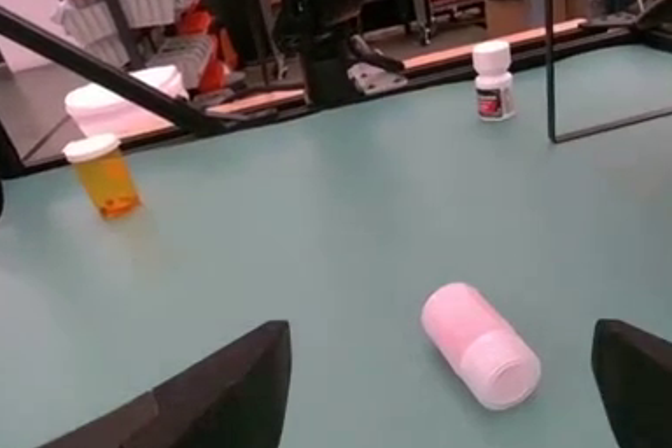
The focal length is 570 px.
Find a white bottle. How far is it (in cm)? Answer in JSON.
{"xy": [490, 51], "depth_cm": 51.0}
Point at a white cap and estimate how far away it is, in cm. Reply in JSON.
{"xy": [97, 146], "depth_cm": 49.3}
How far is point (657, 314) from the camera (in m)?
0.28
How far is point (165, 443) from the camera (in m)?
0.06
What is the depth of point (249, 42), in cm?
348.9
